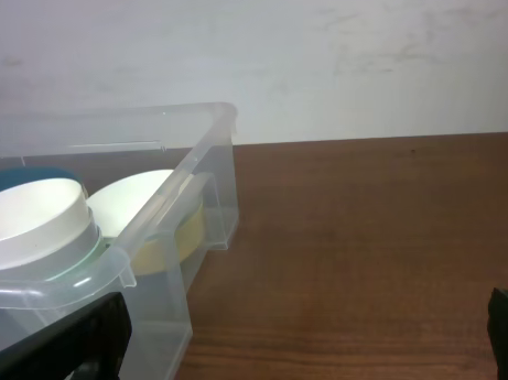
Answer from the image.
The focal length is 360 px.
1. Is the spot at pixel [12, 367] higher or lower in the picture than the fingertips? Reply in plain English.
In the picture, the spot at pixel [12, 367] appears lower than the fingertips.
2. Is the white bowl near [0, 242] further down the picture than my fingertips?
No.
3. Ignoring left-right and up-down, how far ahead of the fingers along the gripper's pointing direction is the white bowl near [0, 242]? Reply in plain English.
102 millimeters or so.
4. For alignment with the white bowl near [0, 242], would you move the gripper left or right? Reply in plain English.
Going by the photo, left.
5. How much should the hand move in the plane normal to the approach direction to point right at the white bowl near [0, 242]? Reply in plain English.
Shift 177 millimeters left and 49 millimeters down.
